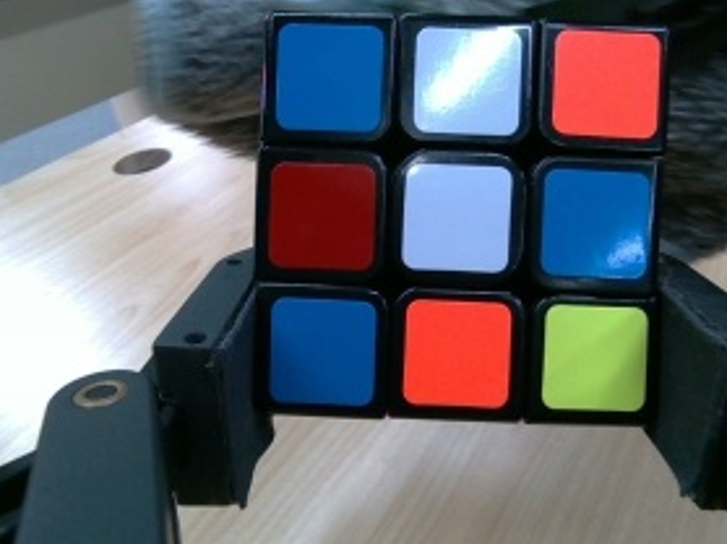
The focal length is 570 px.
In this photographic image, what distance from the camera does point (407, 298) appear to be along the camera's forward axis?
84 millimetres

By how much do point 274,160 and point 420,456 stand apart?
0.566ft

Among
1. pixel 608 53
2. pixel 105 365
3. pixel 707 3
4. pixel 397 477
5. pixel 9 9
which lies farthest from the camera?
pixel 9 9

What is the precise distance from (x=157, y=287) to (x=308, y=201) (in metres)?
0.282

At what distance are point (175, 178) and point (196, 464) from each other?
0.416 metres

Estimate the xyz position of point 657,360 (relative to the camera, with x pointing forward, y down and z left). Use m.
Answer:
(0.084, 0.013, -0.045)

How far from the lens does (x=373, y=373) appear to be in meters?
0.086

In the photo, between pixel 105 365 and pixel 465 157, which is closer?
pixel 465 157

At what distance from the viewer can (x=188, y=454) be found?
7.6 cm

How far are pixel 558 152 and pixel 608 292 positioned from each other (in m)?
0.022

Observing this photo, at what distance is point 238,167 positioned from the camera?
0.461 m

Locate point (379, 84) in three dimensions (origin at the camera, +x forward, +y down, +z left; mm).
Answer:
(82, -27, -2)

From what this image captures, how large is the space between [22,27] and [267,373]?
68.17 inches

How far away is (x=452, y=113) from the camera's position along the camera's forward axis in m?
0.082

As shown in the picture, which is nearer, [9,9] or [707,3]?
[707,3]

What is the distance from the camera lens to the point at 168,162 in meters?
0.486

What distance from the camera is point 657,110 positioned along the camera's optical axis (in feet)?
0.259

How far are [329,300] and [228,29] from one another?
7.0cm

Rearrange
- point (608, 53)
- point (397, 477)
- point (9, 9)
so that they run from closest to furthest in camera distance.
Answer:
point (608, 53) → point (397, 477) → point (9, 9)

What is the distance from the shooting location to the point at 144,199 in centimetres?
43.6

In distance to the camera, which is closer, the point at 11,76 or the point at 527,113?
the point at 527,113

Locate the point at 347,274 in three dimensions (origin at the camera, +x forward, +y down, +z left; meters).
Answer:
(0.086, 0.000, 0.002)

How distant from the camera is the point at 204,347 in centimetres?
7.2
